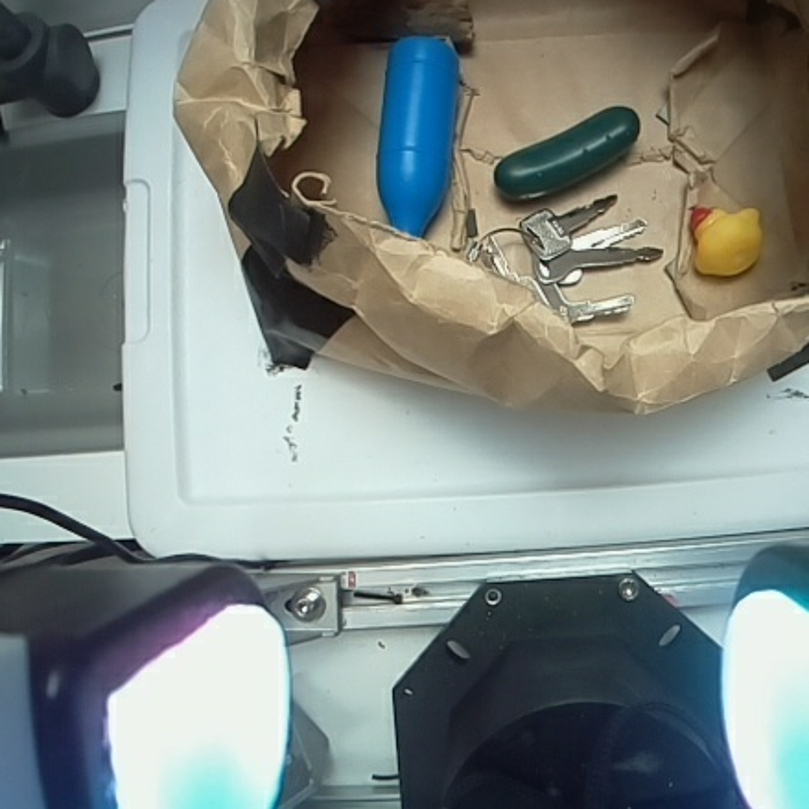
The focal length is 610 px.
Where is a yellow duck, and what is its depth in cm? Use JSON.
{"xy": [730, 240], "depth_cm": 27.4}
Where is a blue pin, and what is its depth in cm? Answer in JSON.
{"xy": [417, 129], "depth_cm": 27.7}
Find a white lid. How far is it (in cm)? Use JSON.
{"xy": [533, 454], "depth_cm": 28.9}
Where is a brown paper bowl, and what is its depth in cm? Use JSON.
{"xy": [480, 330], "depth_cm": 18.1}
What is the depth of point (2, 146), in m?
0.313
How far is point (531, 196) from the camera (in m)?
0.290
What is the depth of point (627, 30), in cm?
30.4
